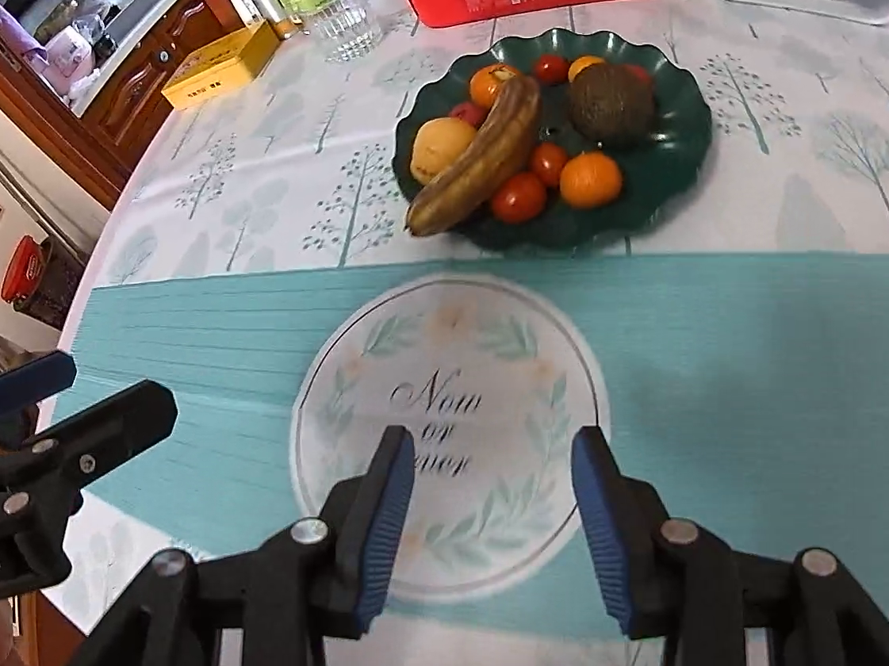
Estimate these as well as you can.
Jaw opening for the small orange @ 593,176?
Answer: 0.039 meters
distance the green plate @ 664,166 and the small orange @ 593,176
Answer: 0.060 meters
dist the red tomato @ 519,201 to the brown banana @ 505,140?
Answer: 0.041 meters
